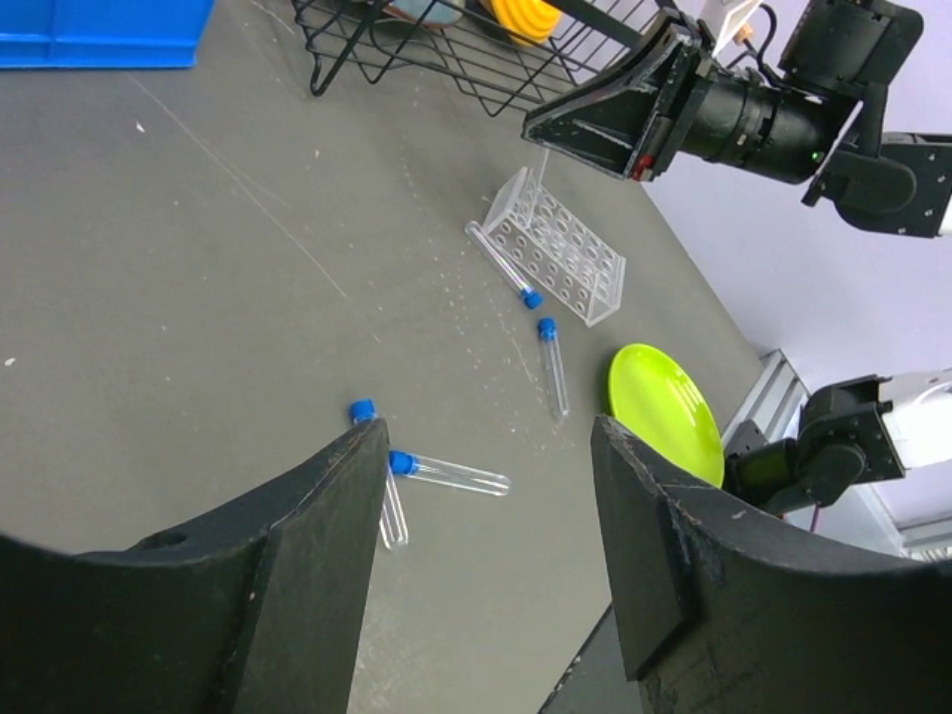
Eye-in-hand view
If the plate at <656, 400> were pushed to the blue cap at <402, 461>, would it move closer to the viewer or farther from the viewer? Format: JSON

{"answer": "closer"}

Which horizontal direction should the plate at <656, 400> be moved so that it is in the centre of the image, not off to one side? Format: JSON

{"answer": "left"}

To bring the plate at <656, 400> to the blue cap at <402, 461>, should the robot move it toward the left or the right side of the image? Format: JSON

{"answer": "left"}

